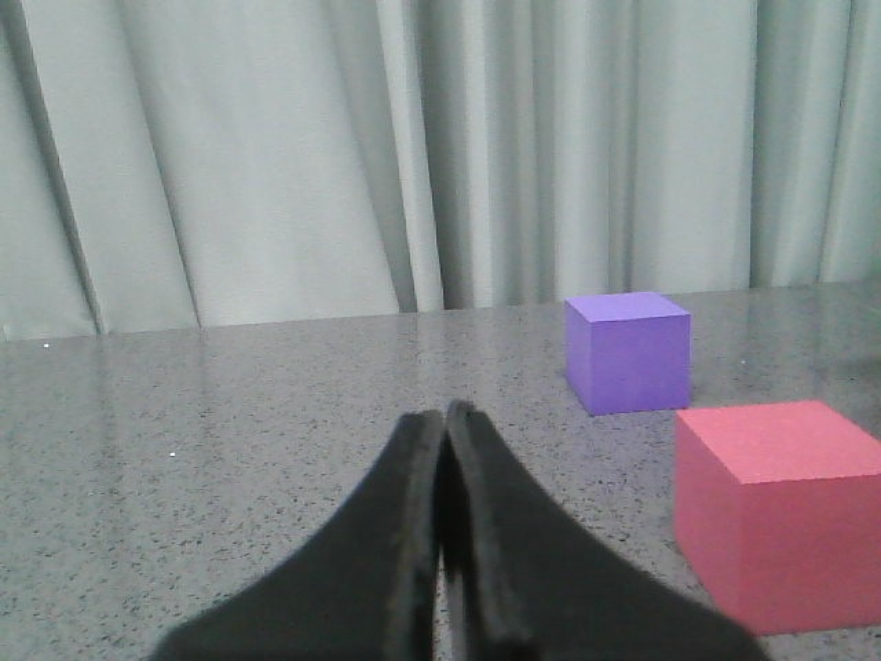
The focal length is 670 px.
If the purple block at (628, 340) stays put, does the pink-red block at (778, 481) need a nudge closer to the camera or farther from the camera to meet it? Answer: farther
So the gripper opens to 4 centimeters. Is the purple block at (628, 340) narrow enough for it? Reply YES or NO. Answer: NO
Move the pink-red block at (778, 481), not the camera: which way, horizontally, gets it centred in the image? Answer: left
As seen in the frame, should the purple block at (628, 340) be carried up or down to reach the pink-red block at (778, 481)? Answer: down
